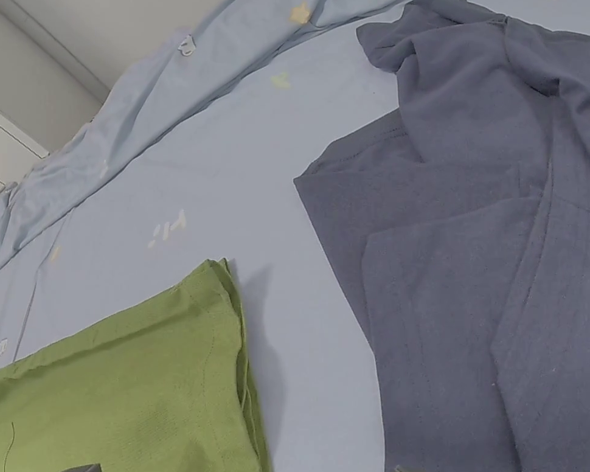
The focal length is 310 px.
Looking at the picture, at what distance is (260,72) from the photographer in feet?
1.437

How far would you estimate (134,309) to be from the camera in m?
0.225

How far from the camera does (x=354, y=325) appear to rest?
165mm

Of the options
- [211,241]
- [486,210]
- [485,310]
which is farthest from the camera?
[211,241]

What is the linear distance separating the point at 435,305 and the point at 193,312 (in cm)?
15.0

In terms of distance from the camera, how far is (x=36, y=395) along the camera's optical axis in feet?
0.709

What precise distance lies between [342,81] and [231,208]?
179 millimetres

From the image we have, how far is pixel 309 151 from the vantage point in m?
0.273

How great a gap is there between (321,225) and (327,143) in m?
0.091

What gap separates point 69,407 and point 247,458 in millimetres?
179

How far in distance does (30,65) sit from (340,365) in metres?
1.645

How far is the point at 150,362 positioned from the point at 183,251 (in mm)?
106

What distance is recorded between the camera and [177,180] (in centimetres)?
35.2

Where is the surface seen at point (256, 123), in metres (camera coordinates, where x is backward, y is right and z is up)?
(-0.347, -0.039, 0.124)

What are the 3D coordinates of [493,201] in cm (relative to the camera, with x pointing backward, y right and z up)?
(-16.1, 10.6, 2.3)

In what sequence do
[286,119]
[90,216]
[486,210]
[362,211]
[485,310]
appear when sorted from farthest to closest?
[90,216] → [286,119] → [362,211] → [486,210] → [485,310]

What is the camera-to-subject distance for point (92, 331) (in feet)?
0.756

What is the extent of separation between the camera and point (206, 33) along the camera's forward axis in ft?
1.605

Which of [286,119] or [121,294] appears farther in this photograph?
[286,119]

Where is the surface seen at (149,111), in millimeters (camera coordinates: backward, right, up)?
(-474, -222, 211)

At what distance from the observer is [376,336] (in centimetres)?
15.2

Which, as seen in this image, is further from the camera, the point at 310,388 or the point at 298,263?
the point at 298,263

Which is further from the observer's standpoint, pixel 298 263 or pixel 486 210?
pixel 298 263
